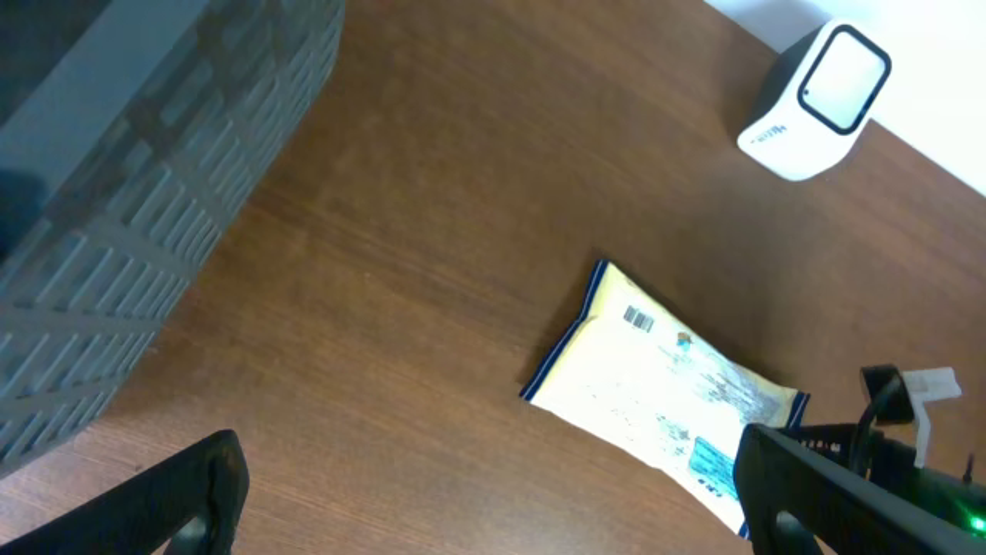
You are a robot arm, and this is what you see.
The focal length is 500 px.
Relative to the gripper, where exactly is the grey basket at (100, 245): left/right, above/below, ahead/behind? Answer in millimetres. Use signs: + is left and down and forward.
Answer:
(+139, -5, +92)
